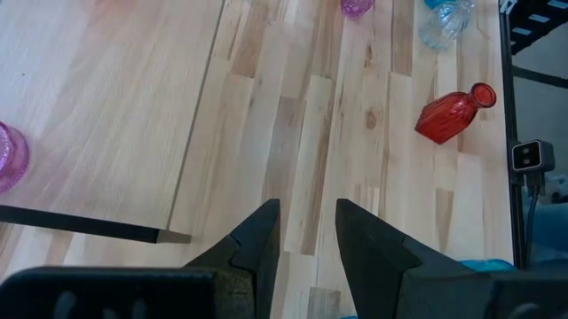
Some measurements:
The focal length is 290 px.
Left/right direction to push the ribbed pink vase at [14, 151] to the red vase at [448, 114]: right.
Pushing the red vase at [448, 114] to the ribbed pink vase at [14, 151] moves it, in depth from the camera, closer
